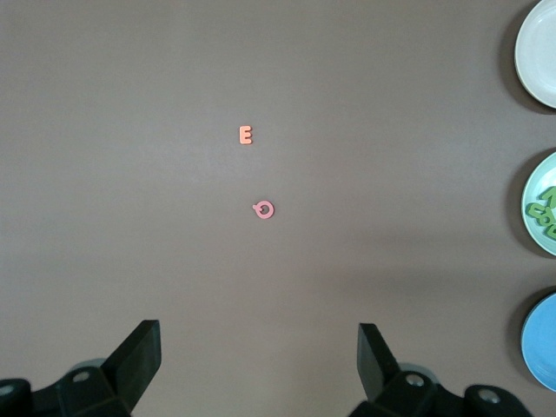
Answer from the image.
The green plate at (538, 177) is how far from the spot at pixel (122, 124)? Tell me briefly. -> 75.3 centimeters
Depth reading at the green plate at (538, 177)? Answer in a sentence. -> The camera is 57.7 centimeters from the green plate at (538, 177).
Depth of the spot at pixel (14, 241) from the viewer? Tell me briefly. -> Around 66.7 centimeters.
How far from the camera would you say the spot at pixel (122, 124) is? Answer in a sentence. -> The depth is 63.2 centimeters.
How far back from the lens is the spot at pixel (249, 61)? Answer in a sentence. -> The depth is 60.6 centimeters.
How far is the spot at pixel (56, 269) from me, looking through this camera? Tell me briefly. -> Depth: 66.5 centimeters.
At what distance from the camera does the spot at pixel (288, 48) appear? Tell me briefly. -> Looks like 59.9 centimeters.
Let me know whether the spot at pixel (435, 277) is farther from the camera than 140 centimeters. -> No
